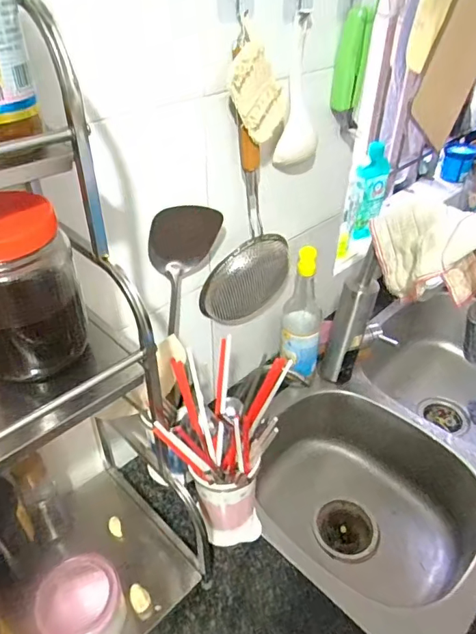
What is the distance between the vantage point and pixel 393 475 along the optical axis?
34.13 inches

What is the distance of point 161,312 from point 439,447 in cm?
51.5

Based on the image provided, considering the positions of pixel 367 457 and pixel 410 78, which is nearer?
pixel 367 457

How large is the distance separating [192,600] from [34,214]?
496 millimetres

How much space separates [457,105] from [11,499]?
4.245 feet

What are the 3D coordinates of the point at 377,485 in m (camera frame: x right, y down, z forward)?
(0.263, 0.319, 0.891)

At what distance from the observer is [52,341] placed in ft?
1.293

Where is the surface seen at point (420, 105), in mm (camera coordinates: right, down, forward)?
(507, -587, 1306)

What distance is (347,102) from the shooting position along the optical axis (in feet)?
2.272

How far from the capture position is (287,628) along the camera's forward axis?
0.567 m

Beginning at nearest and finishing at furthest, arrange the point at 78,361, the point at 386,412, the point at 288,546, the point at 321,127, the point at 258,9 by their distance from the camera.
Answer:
the point at 78,361 < the point at 258,9 < the point at 321,127 < the point at 386,412 < the point at 288,546

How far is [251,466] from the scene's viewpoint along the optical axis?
0.545m

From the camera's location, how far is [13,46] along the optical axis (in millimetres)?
289

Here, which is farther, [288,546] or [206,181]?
[288,546]

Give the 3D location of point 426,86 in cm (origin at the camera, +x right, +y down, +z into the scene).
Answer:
(51.6, -63.3, 129.1)

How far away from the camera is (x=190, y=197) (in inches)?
23.92

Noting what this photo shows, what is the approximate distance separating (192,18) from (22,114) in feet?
0.872

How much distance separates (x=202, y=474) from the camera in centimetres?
53.2

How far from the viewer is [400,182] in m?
1.315

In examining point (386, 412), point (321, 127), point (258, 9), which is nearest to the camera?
point (258, 9)

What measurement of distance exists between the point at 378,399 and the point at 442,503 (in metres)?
0.200

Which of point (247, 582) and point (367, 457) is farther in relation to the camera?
point (367, 457)

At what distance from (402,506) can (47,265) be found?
77.3 centimetres
